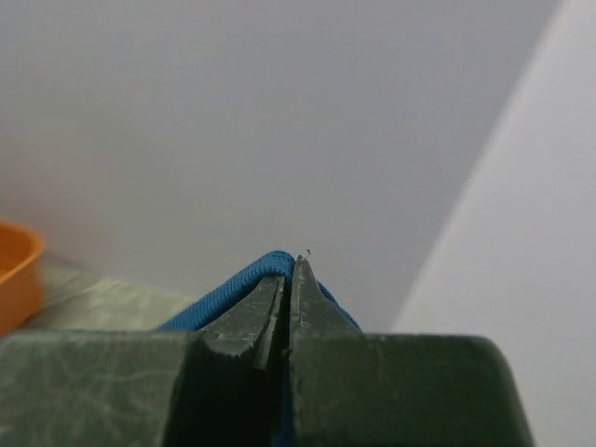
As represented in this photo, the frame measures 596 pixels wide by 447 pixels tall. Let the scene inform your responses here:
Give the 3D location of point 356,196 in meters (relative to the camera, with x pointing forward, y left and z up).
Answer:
(0.722, -0.100, 0.049)

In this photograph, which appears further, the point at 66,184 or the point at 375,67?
the point at 66,184

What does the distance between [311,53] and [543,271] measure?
1.502 feet

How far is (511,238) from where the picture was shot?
0.50 meters

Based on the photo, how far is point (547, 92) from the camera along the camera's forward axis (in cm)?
51.0

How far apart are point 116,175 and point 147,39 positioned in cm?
27.8

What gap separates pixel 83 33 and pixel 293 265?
2.233 ft

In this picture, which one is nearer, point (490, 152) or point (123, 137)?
point (490, 152)

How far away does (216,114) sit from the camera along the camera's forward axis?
0.66 m

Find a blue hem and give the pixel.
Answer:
(237,285)

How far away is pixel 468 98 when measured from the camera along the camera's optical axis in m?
0.61

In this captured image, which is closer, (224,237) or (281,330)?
(281,330)

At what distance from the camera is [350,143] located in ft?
2.19

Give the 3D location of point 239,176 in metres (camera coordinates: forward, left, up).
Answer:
(0.720, 0.129, 0.089)

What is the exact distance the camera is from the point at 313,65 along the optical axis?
0.60 metres

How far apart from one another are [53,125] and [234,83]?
37.0cm

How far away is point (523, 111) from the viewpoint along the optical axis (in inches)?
21.76

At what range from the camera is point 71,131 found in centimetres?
69.8
